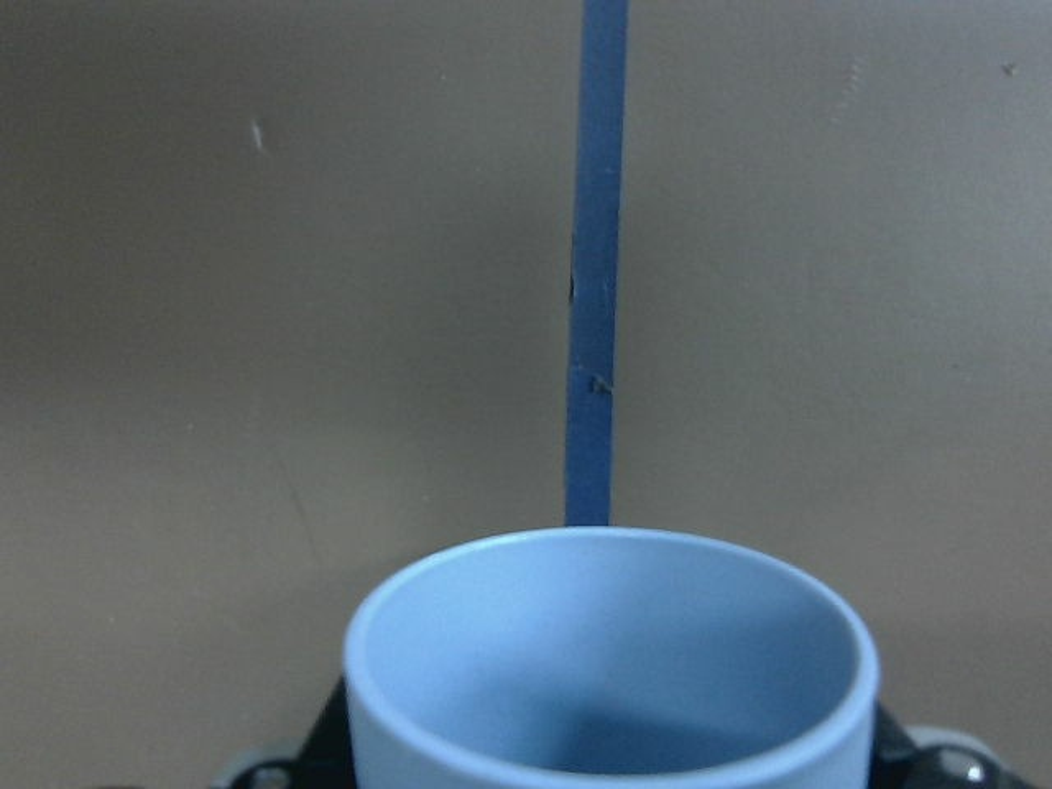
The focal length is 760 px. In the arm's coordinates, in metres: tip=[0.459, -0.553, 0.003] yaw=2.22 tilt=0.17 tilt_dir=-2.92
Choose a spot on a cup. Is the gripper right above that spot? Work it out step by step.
Cup: pixel (604, 656)
Where the gripper would land: (586, 671)
Gap right in the picture ~ 0.001 m
Gap up in the picture ~ 0.009 m
Picture right, in the arm's axes = (cos(yaw), sin(yaw)) = (cos(2.22), sin(2.22)) = (-0.605, 0.797)
Picture up, in the arm's axes = (-sin(yaw), cos(yaw)) = (-0.797, -0.605)
Move = gap right * picture right + gap up * picture up = 0.001 * (-0.605, 0.797) + 0.009 * (-0.797, -0.605) = (-0.008, -0.005) m
Goal = tip + move = (0.459, -0.553) + (-0.008, -0.005) = (0.451, -0.558) m
Distance to move = sqrt((-0.008)**2 + (-0.005)**2) = 0.009 m
Lined up (within 0.02 m)? 0.009 < 0.02, so yes
